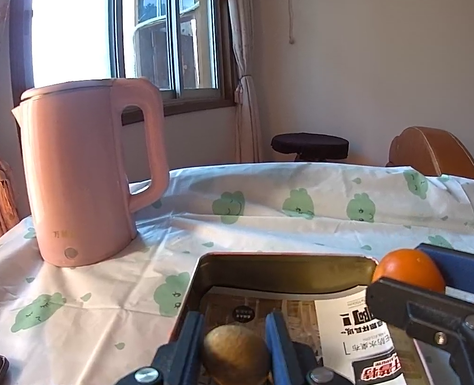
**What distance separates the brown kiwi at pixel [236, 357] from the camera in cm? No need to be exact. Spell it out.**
nine centimetres

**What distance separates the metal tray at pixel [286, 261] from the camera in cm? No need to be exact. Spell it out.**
twenty-three centimetres

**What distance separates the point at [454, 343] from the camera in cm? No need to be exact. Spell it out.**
six centimetres

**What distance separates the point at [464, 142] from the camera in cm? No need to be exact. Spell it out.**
one hundred ninety-three centimetres

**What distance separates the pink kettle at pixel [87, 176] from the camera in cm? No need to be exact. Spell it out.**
twenty-nine centimetres

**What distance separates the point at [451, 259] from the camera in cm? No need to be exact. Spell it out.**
ten centimetres

